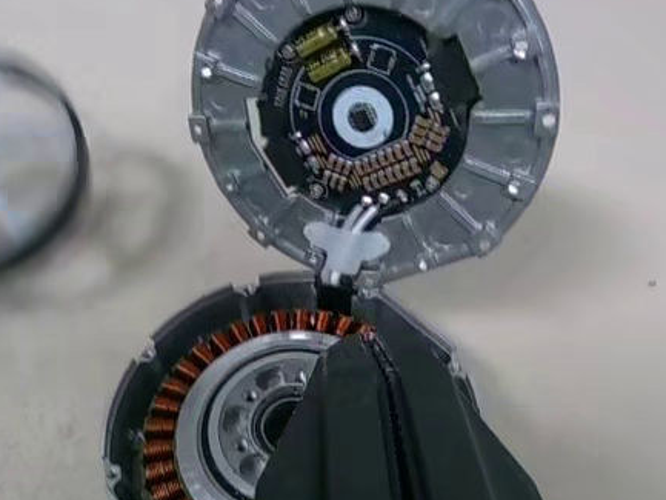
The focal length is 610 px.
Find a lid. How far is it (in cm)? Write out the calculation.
Pixel: (376, 114)
Endpoints: (193, 100), (557, 100)
Apparent size = 557 - 193 = 364 px
True size: about 8.9 cm
Depth = focal length * true size / apparent size = 610 * 8.9 / 364 = 14.9 cm
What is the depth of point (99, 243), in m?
0.22
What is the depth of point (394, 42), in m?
0.14
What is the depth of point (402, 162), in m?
0.15
